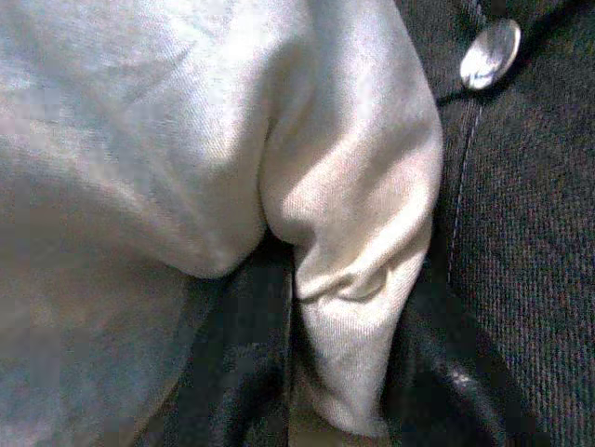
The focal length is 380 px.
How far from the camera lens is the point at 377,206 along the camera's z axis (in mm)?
66

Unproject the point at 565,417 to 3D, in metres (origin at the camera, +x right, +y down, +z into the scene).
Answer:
(0.047, 0.035, 0.066)

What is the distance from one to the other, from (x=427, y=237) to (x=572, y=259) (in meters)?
0.026

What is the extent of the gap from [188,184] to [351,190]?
0.028 metres

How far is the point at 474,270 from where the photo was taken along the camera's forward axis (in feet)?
0.267

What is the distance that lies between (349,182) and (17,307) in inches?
2.56

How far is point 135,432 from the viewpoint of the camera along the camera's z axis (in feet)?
0.265

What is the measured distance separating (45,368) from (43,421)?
0.035 feet

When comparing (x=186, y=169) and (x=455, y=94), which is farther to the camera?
(x=455, y=94)

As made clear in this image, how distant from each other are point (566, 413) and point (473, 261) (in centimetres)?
3.0

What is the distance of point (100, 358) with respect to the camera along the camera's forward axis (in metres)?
0.079

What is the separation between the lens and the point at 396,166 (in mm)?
69

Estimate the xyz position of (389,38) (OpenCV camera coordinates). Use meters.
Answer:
(0.016, -0.032, 0.068)

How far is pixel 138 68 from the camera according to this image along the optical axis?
0.061m

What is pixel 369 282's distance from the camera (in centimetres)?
6.5

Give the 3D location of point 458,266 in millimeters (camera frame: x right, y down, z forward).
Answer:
(36, 11, 85)

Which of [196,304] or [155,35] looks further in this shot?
[196,304]

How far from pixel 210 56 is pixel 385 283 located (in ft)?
0.156

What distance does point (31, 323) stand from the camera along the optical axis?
72mm

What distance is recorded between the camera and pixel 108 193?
61 mm

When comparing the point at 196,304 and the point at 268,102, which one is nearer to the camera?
the point at 268,102
